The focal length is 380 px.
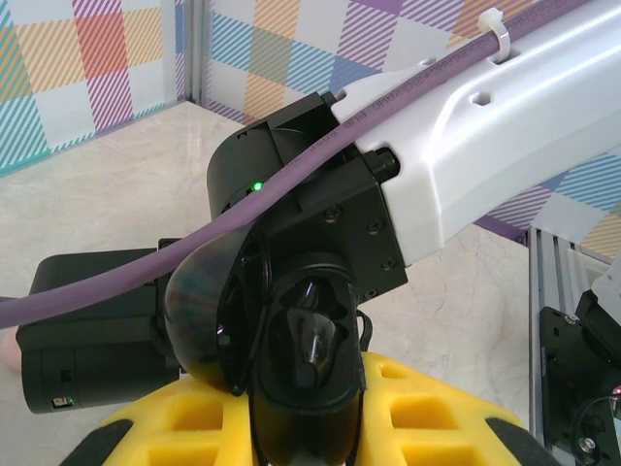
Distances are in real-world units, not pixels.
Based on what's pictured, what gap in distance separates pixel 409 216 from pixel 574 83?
6.6 centimetres

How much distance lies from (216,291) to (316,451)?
0.110ft

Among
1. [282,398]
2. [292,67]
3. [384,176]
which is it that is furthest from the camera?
[292,67]

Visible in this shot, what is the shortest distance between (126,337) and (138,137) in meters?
0.580

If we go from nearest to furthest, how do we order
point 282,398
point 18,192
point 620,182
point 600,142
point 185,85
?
point 282,398
point 600,142
point 18,192
point 620,182
point 185,85

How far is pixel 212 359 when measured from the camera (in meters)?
0.070

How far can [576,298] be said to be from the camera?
55.8cm

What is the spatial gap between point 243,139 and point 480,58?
91 mm

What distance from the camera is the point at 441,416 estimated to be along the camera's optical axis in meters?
0.066

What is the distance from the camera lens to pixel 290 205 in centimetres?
12.0

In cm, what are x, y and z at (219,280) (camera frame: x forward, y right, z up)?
(7.4, -1.7, -0.9)

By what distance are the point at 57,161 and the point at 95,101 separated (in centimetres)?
13.9

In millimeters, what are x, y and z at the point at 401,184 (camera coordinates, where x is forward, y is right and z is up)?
(119, 30, 15)

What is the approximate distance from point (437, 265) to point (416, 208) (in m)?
0.456

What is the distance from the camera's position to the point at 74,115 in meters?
0.604

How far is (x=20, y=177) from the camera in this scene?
51.4 cm

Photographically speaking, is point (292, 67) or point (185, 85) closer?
point (292, 67)

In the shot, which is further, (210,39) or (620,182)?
(210,39)

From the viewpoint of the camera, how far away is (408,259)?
0.143 metres

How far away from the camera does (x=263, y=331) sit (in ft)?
0.258

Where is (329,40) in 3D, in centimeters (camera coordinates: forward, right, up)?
(67.6, 4.4, 34.6)

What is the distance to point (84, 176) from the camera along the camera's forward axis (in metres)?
0.543

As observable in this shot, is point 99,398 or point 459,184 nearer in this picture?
point 459,184
